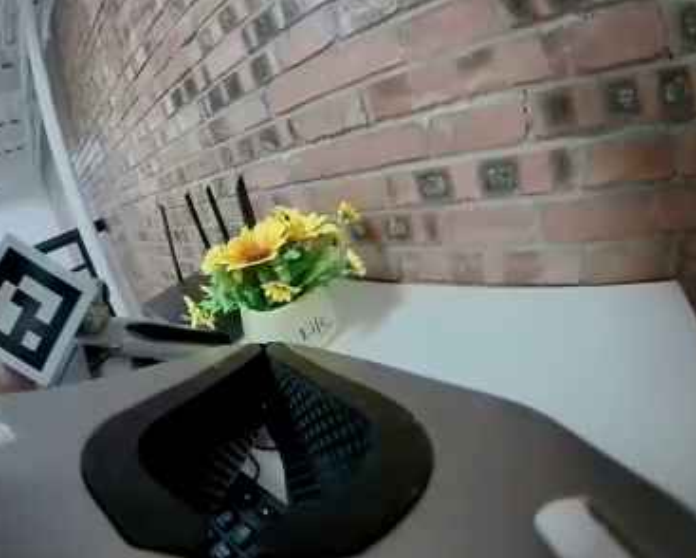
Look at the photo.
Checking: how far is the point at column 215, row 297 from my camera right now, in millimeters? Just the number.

332

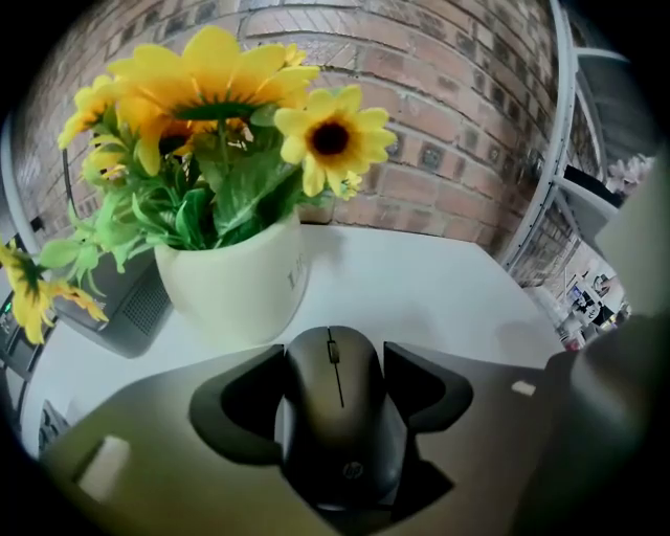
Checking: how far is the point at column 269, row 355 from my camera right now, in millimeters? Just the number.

78

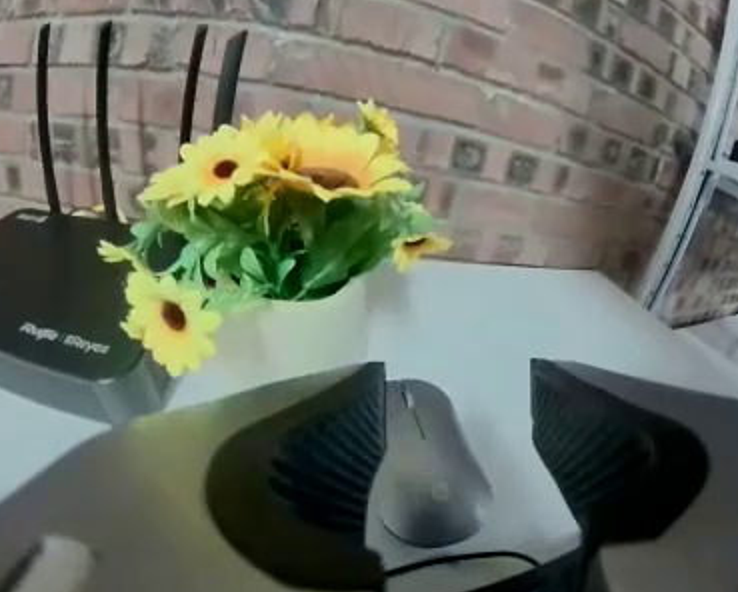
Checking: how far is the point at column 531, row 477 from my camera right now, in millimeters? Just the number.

175

